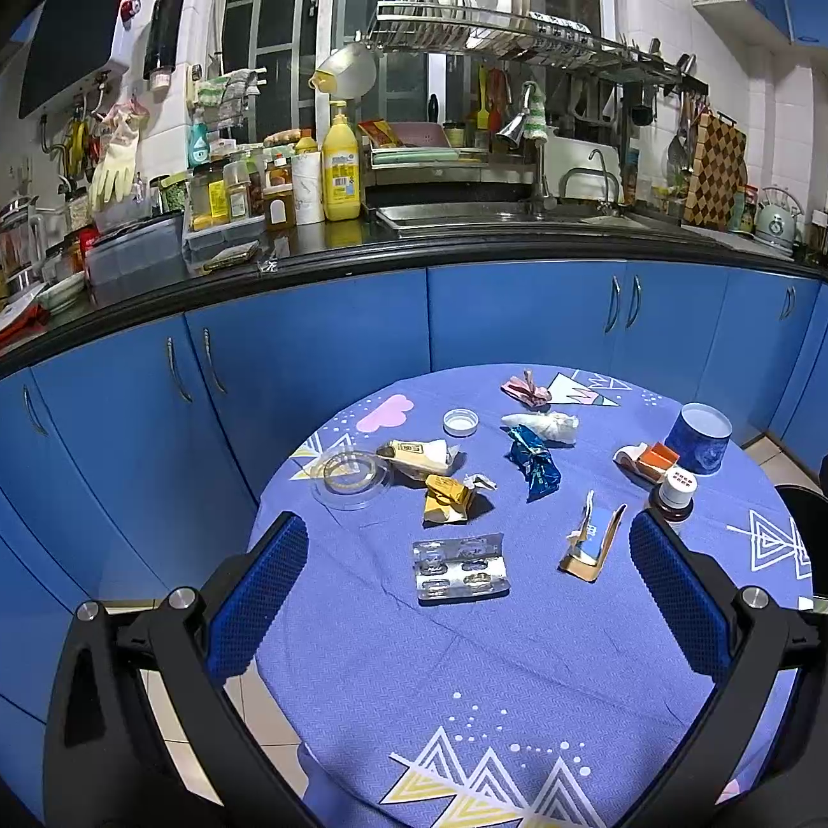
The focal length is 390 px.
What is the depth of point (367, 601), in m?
0.279
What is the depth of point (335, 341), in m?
0.565
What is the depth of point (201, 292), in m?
0.444
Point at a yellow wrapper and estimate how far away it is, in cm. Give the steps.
Pixel: (448, 499)
Edge pixels: (459, 482), (459, 521)
Size in the image = 521 - 482 = 39 px
True size: about 3.7 cm
Depth = focal length * true size / size in the image = 390 * 3.7 / 39 = 37.0 cm
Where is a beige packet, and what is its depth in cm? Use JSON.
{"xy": [417, 454], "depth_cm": 39.0}
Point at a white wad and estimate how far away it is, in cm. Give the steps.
Pixel: (543, 425)
Edge pixels: (502, 416), (577, 431)
Size in the image = sqrt((577 - 502)^2 + (431 - 416)^2) = 76 px
True size: about 8.8 cm
Depth = focal length * true size / size in the image = 390 * 8.8 / 76 = 45.2 cm
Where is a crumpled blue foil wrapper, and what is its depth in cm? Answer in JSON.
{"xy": [535, 462], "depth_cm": 38.9}
